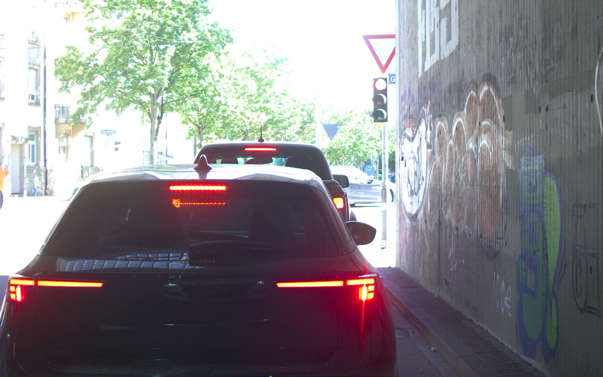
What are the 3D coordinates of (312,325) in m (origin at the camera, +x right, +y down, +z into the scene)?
(0.05, 0.57, 4.38)

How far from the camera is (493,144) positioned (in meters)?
9.32

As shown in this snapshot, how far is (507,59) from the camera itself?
28.9ft

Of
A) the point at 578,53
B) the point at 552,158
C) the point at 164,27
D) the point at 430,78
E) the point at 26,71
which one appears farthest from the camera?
the point at 26,71

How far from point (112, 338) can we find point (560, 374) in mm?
3712

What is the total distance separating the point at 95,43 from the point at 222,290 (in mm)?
64066

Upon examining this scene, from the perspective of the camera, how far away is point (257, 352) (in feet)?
14.4

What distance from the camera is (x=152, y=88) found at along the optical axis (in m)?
58.3

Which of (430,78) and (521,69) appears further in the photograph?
(430,78)

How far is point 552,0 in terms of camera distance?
733 centimetres

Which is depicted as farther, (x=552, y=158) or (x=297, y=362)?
(x=552, y=158)

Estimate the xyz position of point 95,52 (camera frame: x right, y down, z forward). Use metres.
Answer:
(-12.12, -7.78, 63.90)

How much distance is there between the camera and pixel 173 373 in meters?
4.30

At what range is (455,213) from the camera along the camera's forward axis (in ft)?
37.6

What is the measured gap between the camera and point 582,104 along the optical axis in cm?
665

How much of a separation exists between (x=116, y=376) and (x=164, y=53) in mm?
53751

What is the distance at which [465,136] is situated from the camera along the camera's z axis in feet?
35.5

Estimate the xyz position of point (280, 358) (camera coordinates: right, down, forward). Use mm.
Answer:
(-75, 689, 4293)

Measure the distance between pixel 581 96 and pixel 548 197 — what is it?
1.02 metres

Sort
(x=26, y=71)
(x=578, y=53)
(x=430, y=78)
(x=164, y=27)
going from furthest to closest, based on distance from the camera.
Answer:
(x=26, y=71)
(x=164, y=27)
(x=430, y=78)
(x=578, y=53)

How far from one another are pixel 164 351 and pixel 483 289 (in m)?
5.96

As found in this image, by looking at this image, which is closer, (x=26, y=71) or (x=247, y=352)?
(x=247, y=352)

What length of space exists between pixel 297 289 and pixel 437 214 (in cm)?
849
